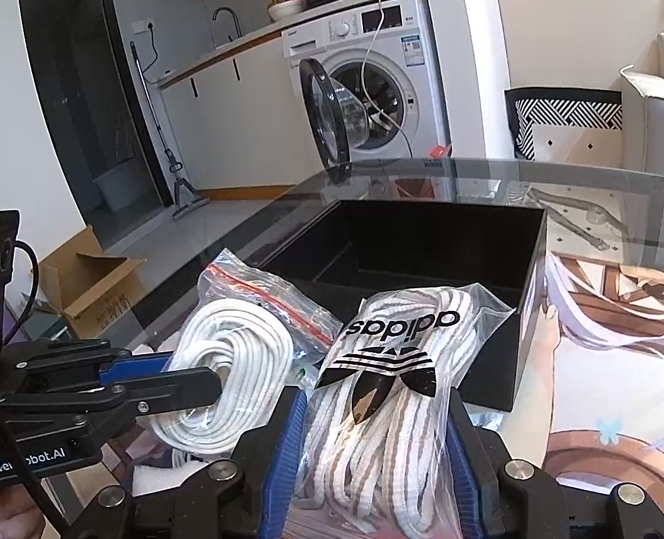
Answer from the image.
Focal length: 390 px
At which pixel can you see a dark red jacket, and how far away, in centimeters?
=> not in view
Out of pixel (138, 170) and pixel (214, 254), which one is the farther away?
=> pixel (138, 170)
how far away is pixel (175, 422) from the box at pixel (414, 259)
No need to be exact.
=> 23 cm
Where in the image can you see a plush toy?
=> can't see any plush toy
